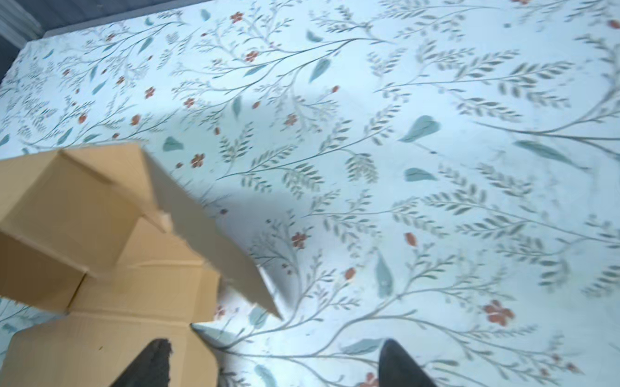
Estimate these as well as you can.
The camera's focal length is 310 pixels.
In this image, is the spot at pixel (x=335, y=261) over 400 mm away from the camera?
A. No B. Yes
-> A
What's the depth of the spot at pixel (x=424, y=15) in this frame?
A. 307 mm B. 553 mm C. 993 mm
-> A
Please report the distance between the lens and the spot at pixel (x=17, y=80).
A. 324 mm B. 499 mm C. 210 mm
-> B
